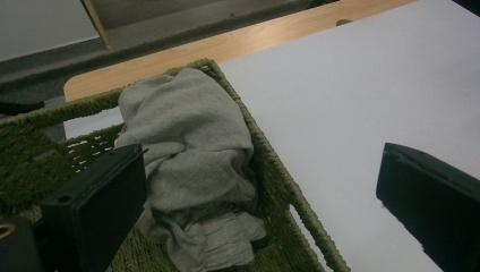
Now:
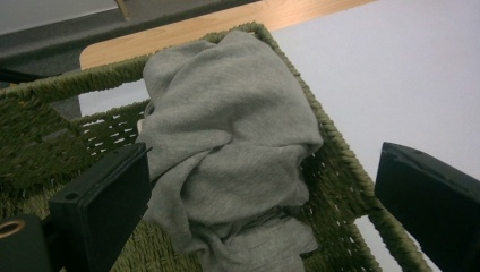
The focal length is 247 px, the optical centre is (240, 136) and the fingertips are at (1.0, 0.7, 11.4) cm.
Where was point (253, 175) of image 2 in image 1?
[199, 172]
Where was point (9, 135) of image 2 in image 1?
[6, 157]
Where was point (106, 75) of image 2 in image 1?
[89, 104]
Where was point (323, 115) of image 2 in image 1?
[255, 127]
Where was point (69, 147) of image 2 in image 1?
[56, 166]
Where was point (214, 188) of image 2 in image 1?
[171, 184]
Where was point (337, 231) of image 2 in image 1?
[281, 220]
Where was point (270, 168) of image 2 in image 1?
[210, 167]
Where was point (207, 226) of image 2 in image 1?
[166, 213]
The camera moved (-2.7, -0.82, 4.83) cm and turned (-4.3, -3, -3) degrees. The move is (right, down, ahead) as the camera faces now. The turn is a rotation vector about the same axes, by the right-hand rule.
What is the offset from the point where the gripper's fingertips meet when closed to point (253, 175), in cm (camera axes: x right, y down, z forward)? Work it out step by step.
Same point in image 1: (199, 172)
Lens distortion: small
Without the rotation = (199, 172) rotated by (4.3, 3, 3) degrees = (211, 151)
Shift in x = 211 - 253 = -42 px
Pixels from centre = 211 - 240 = -29 px
Depth = (focal length · move right - pixels from centre · move ahead) / shift = (247 · (-2.7) - (-29) · 4.83) / (-42) = (-666.9 - (-140.07)) / (-42) = -526.83 / (-42) = 12.5 cm
Right of the camera = (x - centre x) · depth / focal length = (253 - 240) · 12.5 / 247 = 0.7 cm
Down from the camera = (y - centre y) · depth / focal length = (175 - 136) · 12.5 / 247 = 2.0 cm
From the fingertips = (right, down, depth) - fingertips = (0.7, 2.0, 12.5) - (1.0, 0.7, 11.4) = (-0.3, 1.3, 1.1) cm
Between the fingers? maybe
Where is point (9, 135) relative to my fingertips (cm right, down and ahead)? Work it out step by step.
Same point in image 1: (6, 157)
Lens distortion: small
Without the rotation = (6, 157) rotated by (4.3, 3, 3) degrees = (29, 127)
Shift in x = 29 - 9 = 20 px
Pixels from centre = 29 - 240 = -211 px
Depth = (focal length · move right - pixels from centre · move ahead) / shift = (247 · (-2.7) - (-211) · 4.83) / 20 = (-666.9 - (-1019.13)) / 20 = 352.23 / 20 = 17.6 cm
Right of the camera = (x - centre x) · depth / focal length = (9 - 240) · 17.6 / 247 = -16.5 cm
Down from the camera = (y - centre y) · depth / focal length = (135 - 136) · 17.6 / 247 = -0.1 cm
From the fingertips = (right, down, depth) - fingertips = (-16.5, -0.1, 17.6) - (1.0, 0.7, 11.4) = (-17.5, -0.8, 6.2) cm
Between the fingers? no
